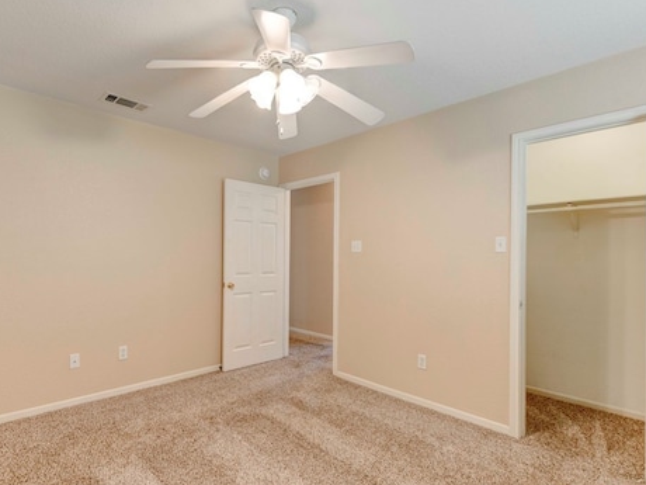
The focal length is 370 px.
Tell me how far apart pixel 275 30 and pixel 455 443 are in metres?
2.57

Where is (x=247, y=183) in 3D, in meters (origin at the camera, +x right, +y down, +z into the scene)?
(-0.82, -0.63, 3.95)

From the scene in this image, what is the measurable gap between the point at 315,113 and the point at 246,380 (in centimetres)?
249

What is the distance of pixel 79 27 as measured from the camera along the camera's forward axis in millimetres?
1861

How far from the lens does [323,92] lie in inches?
77.8

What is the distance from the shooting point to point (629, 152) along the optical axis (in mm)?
3164

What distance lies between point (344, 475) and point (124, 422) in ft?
5.22

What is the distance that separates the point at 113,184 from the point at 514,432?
3.52 metres

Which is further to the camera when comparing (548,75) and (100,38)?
(548,75)

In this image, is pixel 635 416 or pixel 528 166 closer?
pixel 635 416

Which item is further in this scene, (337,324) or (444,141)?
(337,324)

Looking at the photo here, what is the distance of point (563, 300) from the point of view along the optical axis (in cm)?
334

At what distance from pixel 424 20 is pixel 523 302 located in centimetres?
189

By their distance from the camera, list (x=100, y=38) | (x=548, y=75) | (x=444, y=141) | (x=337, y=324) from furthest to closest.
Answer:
1. (x=337, y=324)
2. (x=444, y=141)
3. (x=548, y=75)
4. (x=100, y=38)

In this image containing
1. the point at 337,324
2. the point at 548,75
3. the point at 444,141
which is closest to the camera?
the point at 548,75

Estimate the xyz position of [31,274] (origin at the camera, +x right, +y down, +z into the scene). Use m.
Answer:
(-2.15, 0.24, 2.52)

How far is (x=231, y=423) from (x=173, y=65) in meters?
2.26

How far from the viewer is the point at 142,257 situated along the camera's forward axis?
125 inches

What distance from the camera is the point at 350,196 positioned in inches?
145

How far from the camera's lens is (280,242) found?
4.29 m

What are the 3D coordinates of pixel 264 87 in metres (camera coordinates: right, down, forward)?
(-0.29, -0.75, 1.82)

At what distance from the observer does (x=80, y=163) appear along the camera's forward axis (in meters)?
2.81

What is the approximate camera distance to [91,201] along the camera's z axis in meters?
2.86
